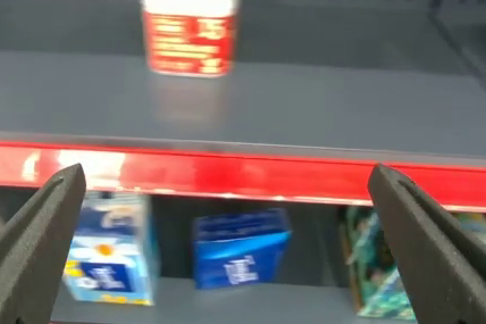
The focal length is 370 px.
Let's figure out how wide the small blue carton seen at [241, 240] is. -> 14.6 cm.
How far is the small blue carton seen at [241, 240] from me, looking through this camera? -> 58.9 cm.
Compute the depth of the blue-and-white tissue box seen at [112, 262] in camera coordinates. -> 56.9 cm.
The small blue carton seen at [241, 240] from the blue-and-white tissue box seen at [112, 262], distance? -> 20.1 cm.
